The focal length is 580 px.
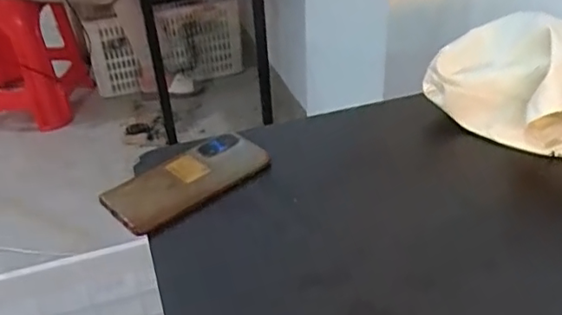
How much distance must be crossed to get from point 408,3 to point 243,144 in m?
0.606

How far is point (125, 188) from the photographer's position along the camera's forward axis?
586 millimetres

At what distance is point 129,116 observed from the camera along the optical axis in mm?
2083

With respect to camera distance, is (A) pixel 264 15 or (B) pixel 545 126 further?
(A) pixel 264 15

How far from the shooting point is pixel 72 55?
2241 millimetres

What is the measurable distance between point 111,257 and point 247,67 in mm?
1278

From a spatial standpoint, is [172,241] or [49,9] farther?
[49,9]

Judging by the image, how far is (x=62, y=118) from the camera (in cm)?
209.3

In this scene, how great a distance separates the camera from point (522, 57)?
2.065 feet

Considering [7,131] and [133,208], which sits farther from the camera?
[7,131]

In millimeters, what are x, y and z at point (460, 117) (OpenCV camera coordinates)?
(199, -45, 642)

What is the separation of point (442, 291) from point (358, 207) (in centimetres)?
11.1

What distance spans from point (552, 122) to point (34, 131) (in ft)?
5.970

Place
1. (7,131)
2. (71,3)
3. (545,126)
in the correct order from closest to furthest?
(545,126)
(71,3)
(7,131)

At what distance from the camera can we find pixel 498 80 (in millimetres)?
620

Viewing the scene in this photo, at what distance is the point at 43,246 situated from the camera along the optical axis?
1.629m

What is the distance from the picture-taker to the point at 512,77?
618mm

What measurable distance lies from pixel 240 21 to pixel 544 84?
5.245 ft

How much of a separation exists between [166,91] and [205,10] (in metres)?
0.323

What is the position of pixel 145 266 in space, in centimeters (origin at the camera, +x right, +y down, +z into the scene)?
(-26.9, 21.8, 115.5)

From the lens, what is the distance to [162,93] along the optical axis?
6.992 feet

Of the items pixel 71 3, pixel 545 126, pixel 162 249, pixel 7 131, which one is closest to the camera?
pixel 162 249

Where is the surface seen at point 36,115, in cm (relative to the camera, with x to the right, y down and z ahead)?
(-88.3, -15.2, 210.4)
